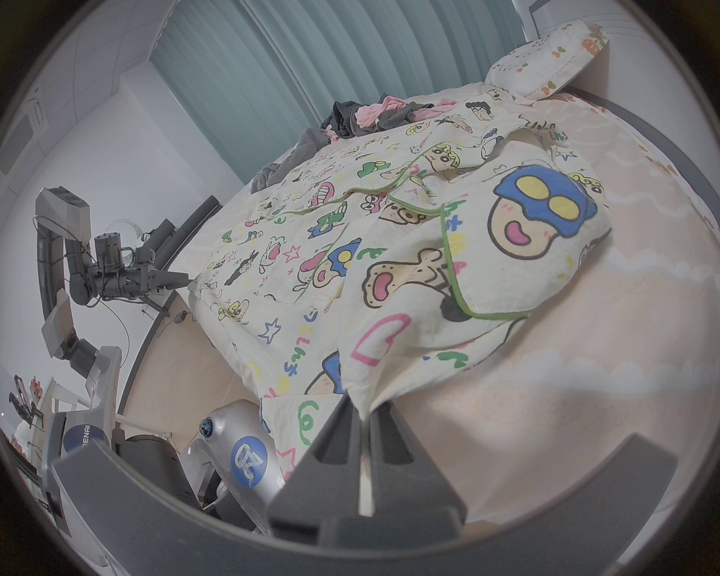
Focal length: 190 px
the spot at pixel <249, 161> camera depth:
193.4 cm
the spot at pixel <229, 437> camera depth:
28.3 cm
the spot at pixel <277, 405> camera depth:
10.6 cm
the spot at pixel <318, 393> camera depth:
11.2 cm
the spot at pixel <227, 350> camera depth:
17.5 cm
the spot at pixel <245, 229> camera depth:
33.0 cm
